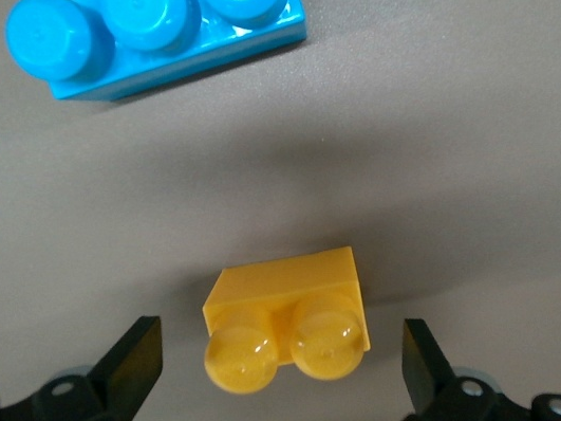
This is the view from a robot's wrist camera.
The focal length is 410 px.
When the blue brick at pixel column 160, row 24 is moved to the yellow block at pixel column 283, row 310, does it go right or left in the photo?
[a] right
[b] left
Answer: a
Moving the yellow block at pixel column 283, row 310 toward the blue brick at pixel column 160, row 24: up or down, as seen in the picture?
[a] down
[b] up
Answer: b
